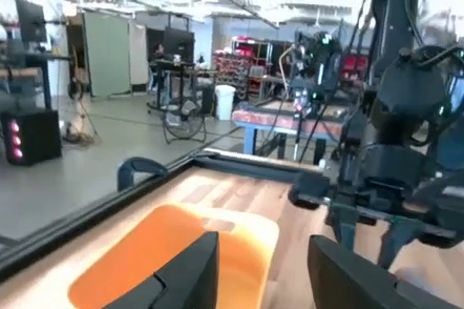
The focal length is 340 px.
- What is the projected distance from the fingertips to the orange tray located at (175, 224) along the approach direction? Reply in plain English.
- Along the gripper's pointing direction, the orange tray lies ahead of the fingertips by 26 cm.
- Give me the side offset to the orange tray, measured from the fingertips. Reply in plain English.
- The left/right gap between the gripper fingers and the orange tray measures 9 cm left.
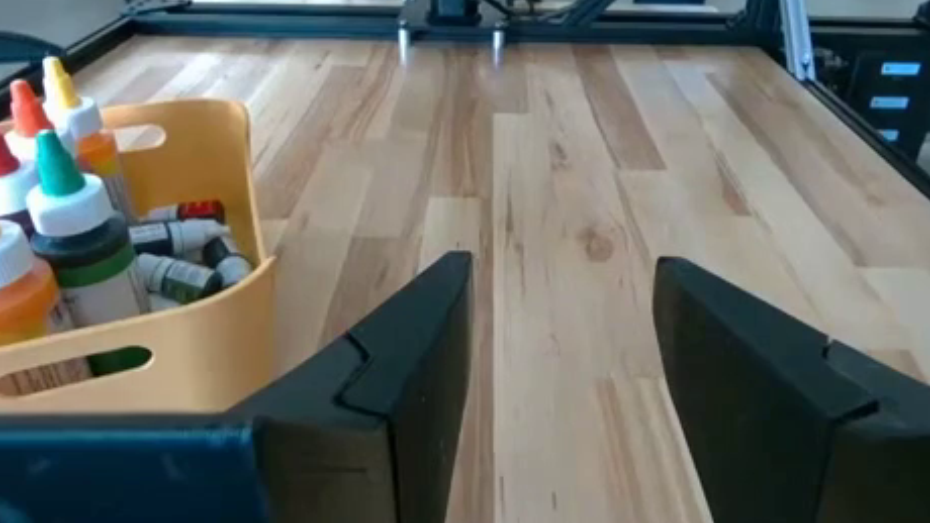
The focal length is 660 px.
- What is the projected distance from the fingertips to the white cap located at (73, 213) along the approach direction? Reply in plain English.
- Along the gripper's pointing direction, the white cap located at (73, 213) lies ahead of the fingertips by 14 cm.
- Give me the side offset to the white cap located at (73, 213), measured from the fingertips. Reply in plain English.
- The left/right gap between the gripper fingers and the white cap located at (73, 213) measures 19 cm left.
